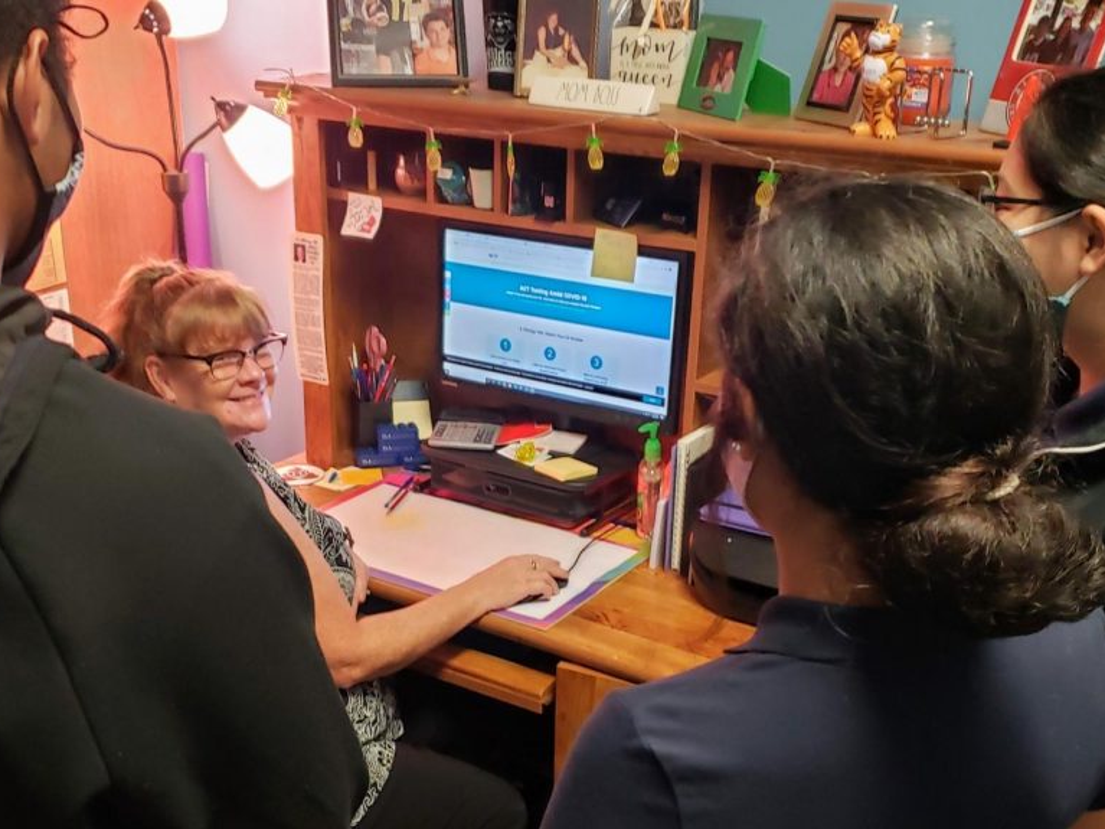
please estimate depth for the ribbon garland at [592, 137]
Use metres. Answer in a sentence.
From the lens, the ribbon garland at [592, 137] is about 2.91 m away.
The white paper at [466, 542] is how far from the camera in metres? Answer in a sentence.
The white paper at [466, 542] is at a depth of 3.11 m.
How far is the computer monitor at [565, 327] from where the picture was taken in metres? Answer in a sentence.
From the viewpoint of this photo, the computer monitor at [565, 327] is 3.26 m away.
